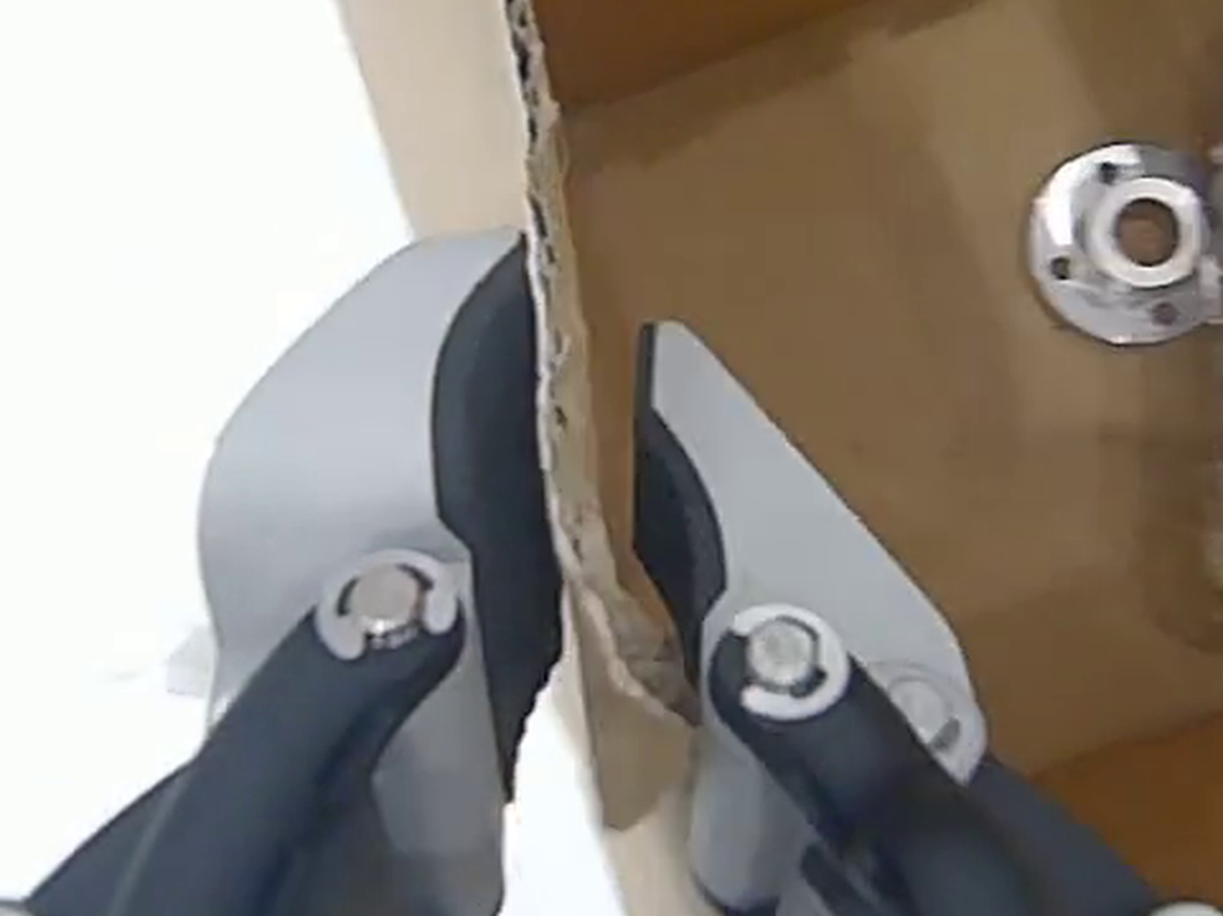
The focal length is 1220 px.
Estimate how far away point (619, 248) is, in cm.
36.9
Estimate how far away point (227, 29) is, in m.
0.41
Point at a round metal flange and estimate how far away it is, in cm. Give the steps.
Position in the image: (1122, 255)
Edge pixels: (1104, 147), (1135, 343)
Span in the image = sqrt((1135 - 1104)**2 + (343 - 147)**2) = 198 px
Actual span ~ 5.3 cm
Depth = focal length * actual span / span in the image = 1220 * 5.3 / 198 = 32.7 cm
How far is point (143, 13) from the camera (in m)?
0.42
